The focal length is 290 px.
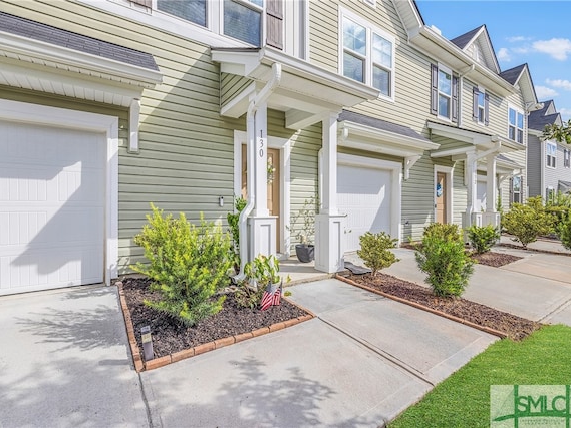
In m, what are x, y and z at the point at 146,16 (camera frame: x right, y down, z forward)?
(-2.24, -3.16, 4.53)

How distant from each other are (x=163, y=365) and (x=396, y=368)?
198cm

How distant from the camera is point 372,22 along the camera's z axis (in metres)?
7.70

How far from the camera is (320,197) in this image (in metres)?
6.69

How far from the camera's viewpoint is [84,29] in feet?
13.4

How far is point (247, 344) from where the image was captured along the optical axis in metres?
2.80

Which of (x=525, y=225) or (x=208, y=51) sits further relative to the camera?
(x=525, y=225)

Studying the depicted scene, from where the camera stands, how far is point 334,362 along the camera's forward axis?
2557mm

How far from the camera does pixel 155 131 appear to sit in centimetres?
463

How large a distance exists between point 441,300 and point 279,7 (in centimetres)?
610

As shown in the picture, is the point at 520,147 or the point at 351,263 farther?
the point at 520,147

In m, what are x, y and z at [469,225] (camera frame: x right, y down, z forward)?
(5.56, 0.33, 9.11)

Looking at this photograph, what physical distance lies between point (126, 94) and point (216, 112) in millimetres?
1617

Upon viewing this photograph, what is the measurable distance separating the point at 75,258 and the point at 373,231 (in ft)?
22.2

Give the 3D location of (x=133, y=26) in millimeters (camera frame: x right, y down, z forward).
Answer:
(-2392, -2954, 4450)

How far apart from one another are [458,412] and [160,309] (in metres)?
2.56

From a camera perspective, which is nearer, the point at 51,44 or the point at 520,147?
the point at 51,44

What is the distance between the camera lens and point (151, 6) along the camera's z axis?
4.57 m

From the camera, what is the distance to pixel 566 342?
3.14m

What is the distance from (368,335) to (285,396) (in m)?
1.31

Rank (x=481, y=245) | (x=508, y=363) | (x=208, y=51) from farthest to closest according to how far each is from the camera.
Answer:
(x=481, y=245) > (x=208, y=51) > (x=508, y=363)

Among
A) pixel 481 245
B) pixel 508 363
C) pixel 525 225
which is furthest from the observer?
pixel 525 225

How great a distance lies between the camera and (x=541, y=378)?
2458 mm
